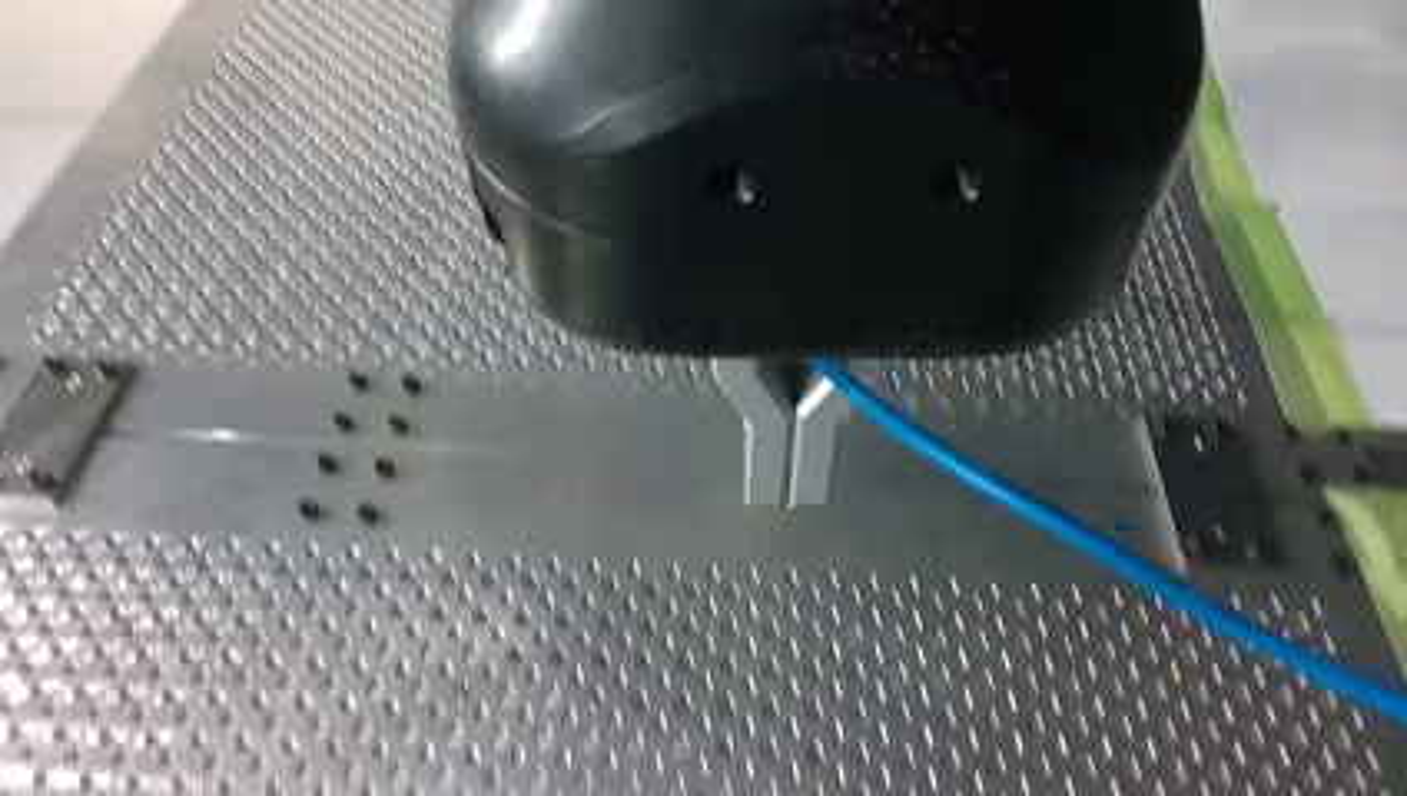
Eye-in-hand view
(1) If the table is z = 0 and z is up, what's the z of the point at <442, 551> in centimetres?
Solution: Its height is 0 cm.
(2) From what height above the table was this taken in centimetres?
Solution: It's 44 cm up.
